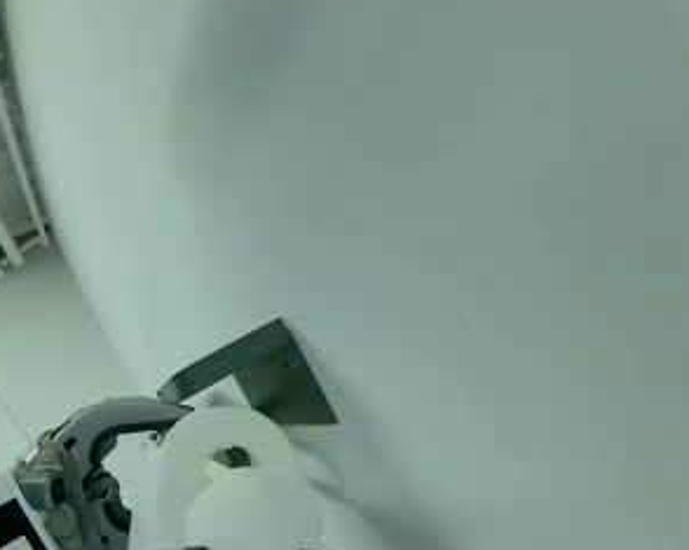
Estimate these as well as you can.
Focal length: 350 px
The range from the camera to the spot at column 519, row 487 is 16cm.
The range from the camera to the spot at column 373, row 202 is 18cm.
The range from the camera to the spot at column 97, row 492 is 19cm.
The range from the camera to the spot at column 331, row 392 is 26cm.
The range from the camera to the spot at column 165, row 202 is 37cm.
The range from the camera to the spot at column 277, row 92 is 20cm.
